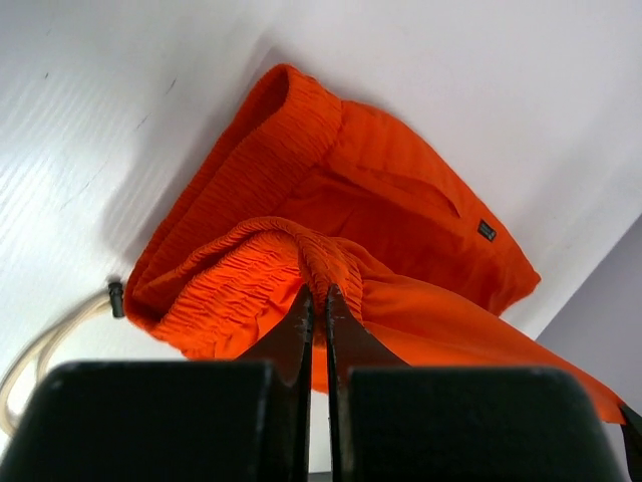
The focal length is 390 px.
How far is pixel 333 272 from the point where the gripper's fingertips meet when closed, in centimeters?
1.1

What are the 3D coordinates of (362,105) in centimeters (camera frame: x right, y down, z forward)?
(3.3, -9.9, 27.7)

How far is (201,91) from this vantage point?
0.219 metres

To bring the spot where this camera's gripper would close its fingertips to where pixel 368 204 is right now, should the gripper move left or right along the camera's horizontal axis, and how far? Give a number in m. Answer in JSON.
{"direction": "right", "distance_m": 0.045}

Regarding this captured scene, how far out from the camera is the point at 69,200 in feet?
0.702

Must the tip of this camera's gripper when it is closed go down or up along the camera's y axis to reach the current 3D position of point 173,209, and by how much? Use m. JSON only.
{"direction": "up", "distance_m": 0.039}

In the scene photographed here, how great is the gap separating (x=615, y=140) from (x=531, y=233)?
0.169m

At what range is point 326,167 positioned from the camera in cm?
28.3

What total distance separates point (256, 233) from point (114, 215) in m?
0.097

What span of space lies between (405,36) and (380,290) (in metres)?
0.176

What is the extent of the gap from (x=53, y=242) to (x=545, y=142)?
18.24 inches

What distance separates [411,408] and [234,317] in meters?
0.201

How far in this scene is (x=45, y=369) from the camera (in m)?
0.255

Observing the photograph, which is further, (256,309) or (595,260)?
(595,260)

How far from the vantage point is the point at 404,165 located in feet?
1.032

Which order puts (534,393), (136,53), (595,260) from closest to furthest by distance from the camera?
(534,393) → (136,53) → (595,260)

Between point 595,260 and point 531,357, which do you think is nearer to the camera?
point 531,357

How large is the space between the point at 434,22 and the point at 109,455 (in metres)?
0.315

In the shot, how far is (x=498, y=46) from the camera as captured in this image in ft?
1.032

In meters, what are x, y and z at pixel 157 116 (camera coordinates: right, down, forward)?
(-0.088, -0.070, 0.214)

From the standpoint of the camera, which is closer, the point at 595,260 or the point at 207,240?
the point at 207,240

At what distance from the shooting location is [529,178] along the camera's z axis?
0.442 m

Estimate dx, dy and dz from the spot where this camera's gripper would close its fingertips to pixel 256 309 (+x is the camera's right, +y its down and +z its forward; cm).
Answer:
(-3.3, 2.0, 7.4)

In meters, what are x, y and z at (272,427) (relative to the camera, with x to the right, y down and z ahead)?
(-0.005, 0.020, 0.042)

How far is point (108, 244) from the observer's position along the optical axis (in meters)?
0.237

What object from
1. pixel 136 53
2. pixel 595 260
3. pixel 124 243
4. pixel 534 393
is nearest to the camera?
pixel 534 393

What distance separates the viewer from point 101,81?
0.636ft
